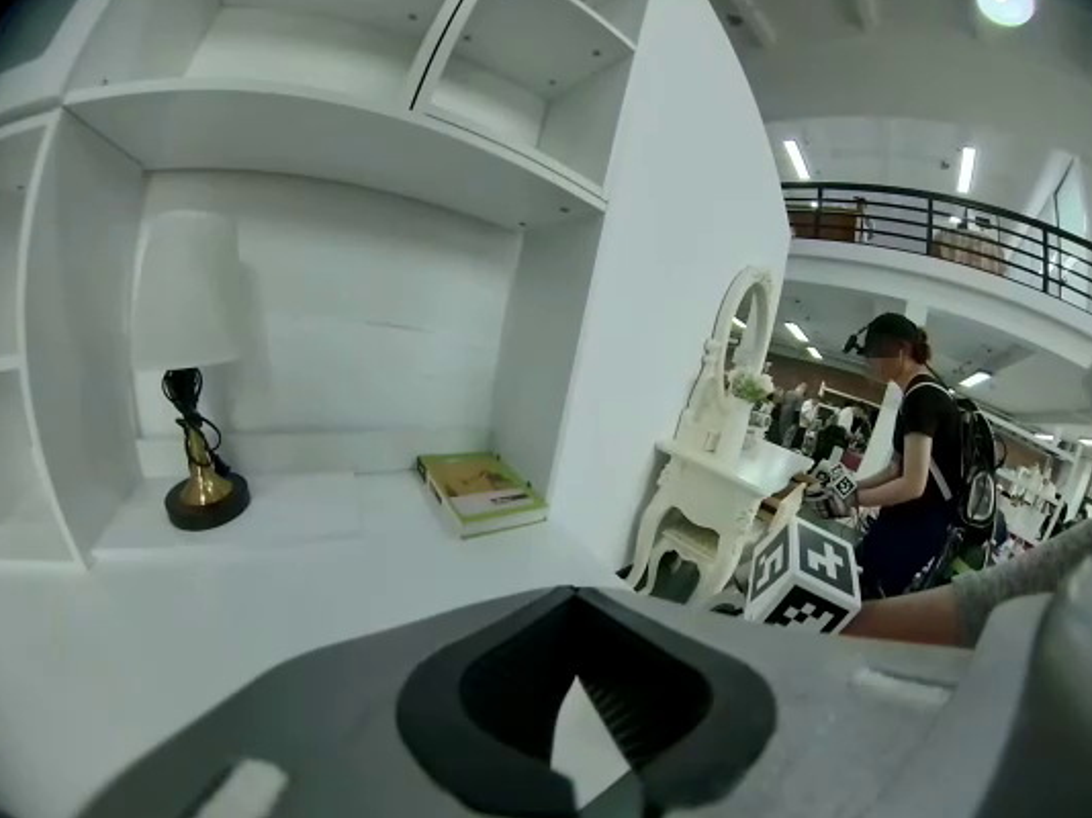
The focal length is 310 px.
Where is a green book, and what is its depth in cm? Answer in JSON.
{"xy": [477, 491], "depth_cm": 50.7}
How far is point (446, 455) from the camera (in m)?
0.613
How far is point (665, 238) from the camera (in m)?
0.820
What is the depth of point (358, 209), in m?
0.378
